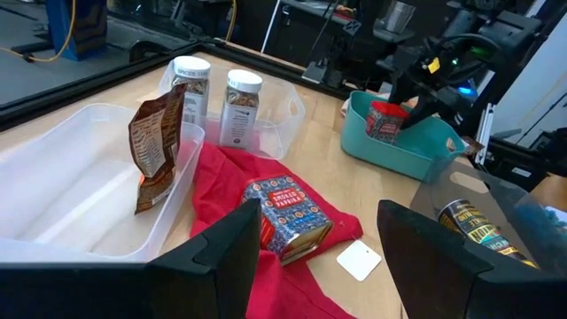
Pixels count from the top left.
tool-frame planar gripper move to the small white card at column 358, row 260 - 70 mm right, 157 mm down.
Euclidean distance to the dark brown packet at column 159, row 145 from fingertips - 220 mm.
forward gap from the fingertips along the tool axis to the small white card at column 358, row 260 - 167 mm.
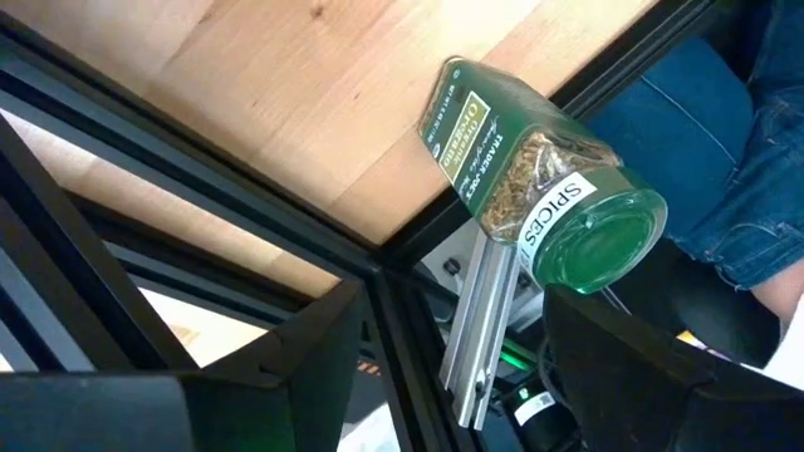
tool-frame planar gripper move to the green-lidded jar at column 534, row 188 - 30 mm right, 24 mm up.
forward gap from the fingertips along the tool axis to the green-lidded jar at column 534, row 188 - 27 mm.
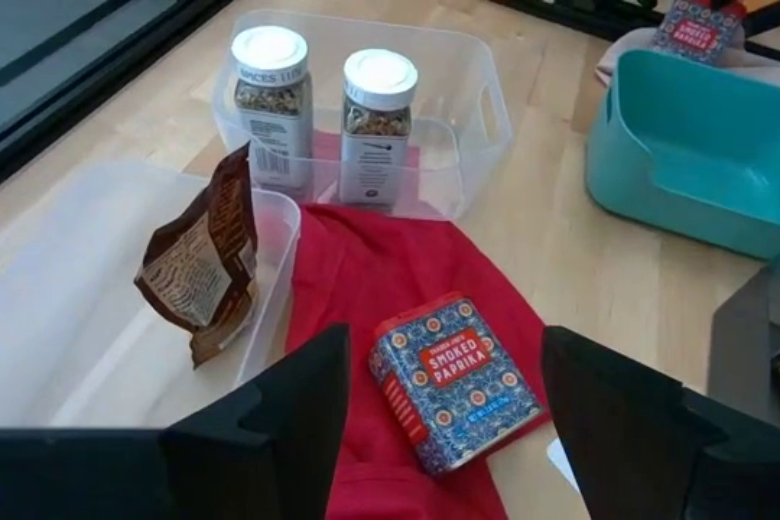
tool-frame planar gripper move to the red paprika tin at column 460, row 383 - 25 mm right, 85 mm down.
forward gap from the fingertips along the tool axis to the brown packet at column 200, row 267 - 118 mm.
